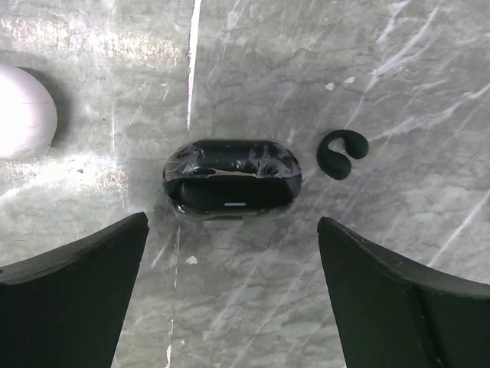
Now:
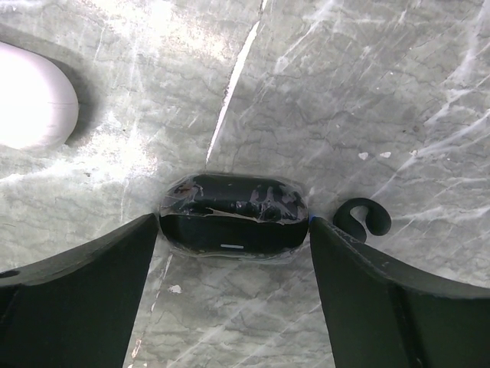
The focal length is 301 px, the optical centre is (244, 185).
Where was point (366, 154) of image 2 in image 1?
[332, 84]
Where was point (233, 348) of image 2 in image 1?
[260, 303]
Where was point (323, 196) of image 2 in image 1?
[304, 134]
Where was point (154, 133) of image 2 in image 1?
[132, 115]
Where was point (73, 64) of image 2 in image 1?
[39, 67]
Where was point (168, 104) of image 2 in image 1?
[139, 83]
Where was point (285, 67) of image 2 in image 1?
[237, 21]
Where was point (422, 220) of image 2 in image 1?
[398, 134]
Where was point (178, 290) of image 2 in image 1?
[195, 261]
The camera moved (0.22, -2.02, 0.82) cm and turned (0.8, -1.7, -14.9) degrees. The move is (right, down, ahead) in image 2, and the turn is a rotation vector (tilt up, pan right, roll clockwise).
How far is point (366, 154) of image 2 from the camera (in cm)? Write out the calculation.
In image 1: (332, 84)
Lens distortion: small
With the camera's turn undone = (332, 84) rotated by (-0.8, 1.7, 14.9) degrees = (364, 115)
Disparity in y = 115 - 154 = -39 px
Pixels from centre = 115 - 185 = -70 px
Depth = (focal length × move down - pixels from centre × move ahead) / disparity = (301 × (-2.02) - (-70) × 0.82) / (-39) = (-608.02 - (-57.4)) / (-39) = -550.62 / (-39) = 14.1 cm
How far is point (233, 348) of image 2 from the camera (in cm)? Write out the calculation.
In image 1: (260, 303)
Lens distortion: small
With the camera's turn undone = (260, 303) rotated by (-0.8, 1.7, 14.9) degrees = (237, 309)
Disparity in y = 309 - 348 = -39 px
Pixels from centre = 309 - 185 = 124 px
Depth = (focal length × move down - pixels from centre × move ahead) / disparity = (301 × (-2.02) - 124 × 0.82) / (-39) = (-608.02 - 101.68) / (-39) = -709.7 / (-39) = 18.2 cm
